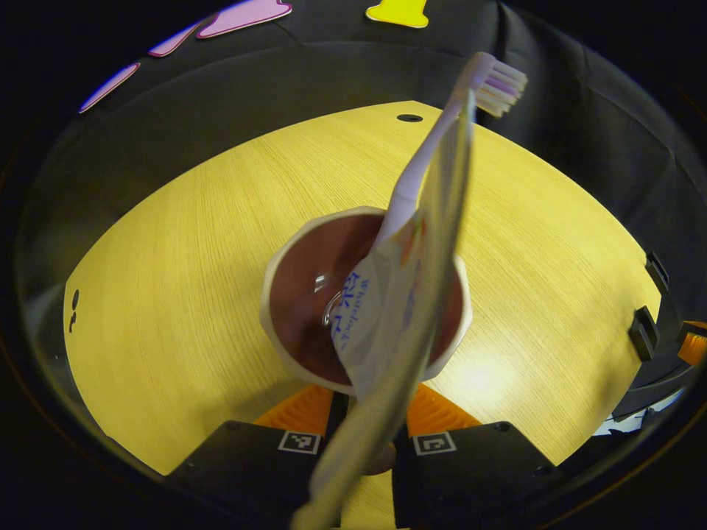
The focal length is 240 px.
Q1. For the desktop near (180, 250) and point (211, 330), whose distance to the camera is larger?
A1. the desktop near (180, 250)

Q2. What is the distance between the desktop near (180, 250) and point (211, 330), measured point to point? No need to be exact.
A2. ~14 cm

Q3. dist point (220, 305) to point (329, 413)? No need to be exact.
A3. ~17 cm

